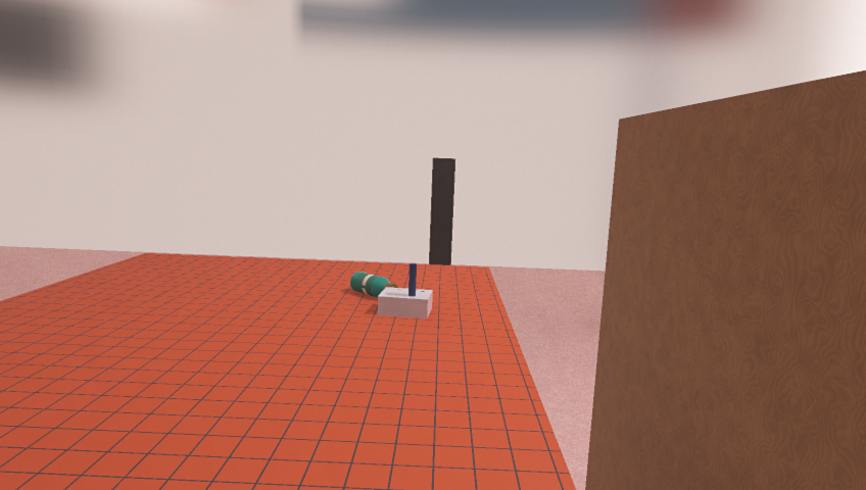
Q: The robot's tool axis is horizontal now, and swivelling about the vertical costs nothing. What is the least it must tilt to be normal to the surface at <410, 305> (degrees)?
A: 0
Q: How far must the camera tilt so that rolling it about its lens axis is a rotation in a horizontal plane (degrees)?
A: 81
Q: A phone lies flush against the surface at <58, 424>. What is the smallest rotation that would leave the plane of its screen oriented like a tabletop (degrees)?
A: 0
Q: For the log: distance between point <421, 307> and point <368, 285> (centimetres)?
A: 16.8
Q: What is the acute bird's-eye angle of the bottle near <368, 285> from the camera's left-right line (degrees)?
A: 43
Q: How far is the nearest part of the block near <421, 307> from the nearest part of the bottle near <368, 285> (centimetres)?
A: 1.5
